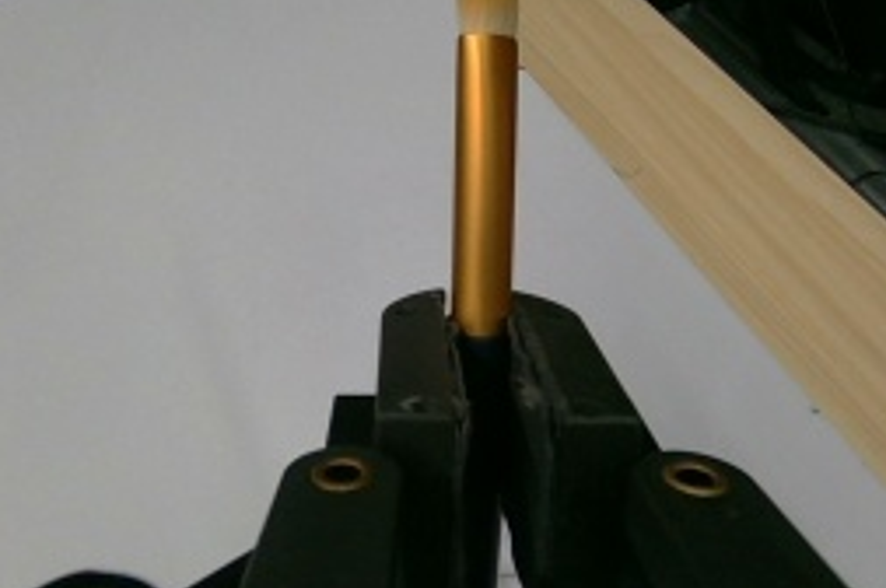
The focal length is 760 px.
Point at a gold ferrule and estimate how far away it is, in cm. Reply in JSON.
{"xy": [485, 50], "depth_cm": 9.1}
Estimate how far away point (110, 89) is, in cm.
38.0
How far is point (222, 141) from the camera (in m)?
0.354
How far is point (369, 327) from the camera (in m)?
0.292
